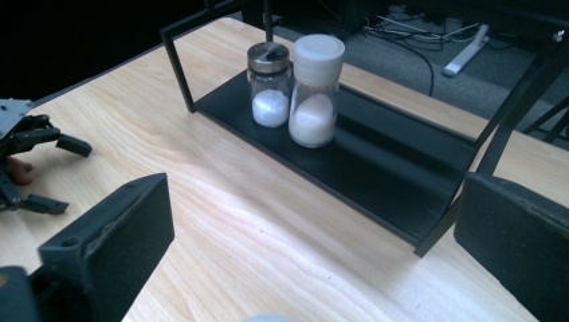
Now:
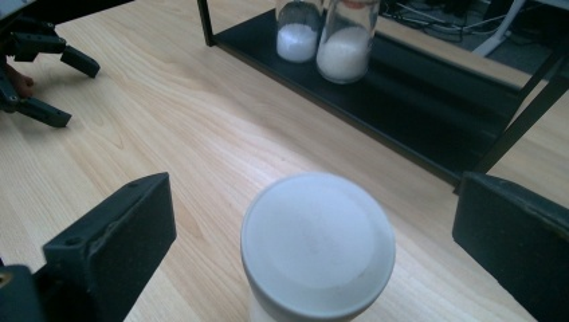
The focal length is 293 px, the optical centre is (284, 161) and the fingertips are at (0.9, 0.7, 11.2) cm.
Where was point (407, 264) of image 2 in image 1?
out of view
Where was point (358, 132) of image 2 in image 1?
[329, 196]
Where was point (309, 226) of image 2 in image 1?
out of view
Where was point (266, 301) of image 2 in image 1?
out of view
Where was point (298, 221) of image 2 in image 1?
out of view
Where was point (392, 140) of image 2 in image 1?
[358, 205]
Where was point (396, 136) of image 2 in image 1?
[362, 200]
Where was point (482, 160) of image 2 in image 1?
[441, 221]
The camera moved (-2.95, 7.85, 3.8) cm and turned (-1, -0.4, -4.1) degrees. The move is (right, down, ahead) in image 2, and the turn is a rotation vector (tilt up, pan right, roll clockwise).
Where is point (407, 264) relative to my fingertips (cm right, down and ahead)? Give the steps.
Match in image 1: out of view, so can't triangulate
Depth ≈ 25.1 cm
Right of the camera ≈ 10.6 cm
Down from the camera ≈ 9.0 cm
Offset = (right, down, depth) − fingertips = (10.6, 9.0, 25.1) − (0.9, 0.7, 11.2) = (9.7, 8.3, 13.9) cm
Between the fingers? no
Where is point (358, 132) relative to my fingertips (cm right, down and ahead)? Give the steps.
Match in image 1: (329, 196)
Lens distortion: small
With the camera's turn undone = (329, 196) rotated by (1, 0.4, 4.1) degrees = (329, 194)
Parallax in y = 194 − 132 = 62 px
Pixels from centre = 194 − 161 = 33 px
Depth = (focal length × move down − pixels from centre × move ahead) / parallax = (293 × 7.85 − 33 × 3.8) / 62 = (2300.05 − 125.4) / 62 = 2174.65 / 62 = 35.1 cm
Right of the camera = (x − centre x) × depth / focal length = (358 − 284) × 35.1 / 293 = 8.9 cm
Down from the camera = (y − centre y) × depth / focal length = (132 − 161) × 35.1 / 293 = -3.5 cm
Offset = (right, down, depth) − fingertips = (8.9, -3.5, 35.1) − (0.9, 0.7, 11.2) = (8.0, -4.2, 23.9) cm
Between the fingers? no
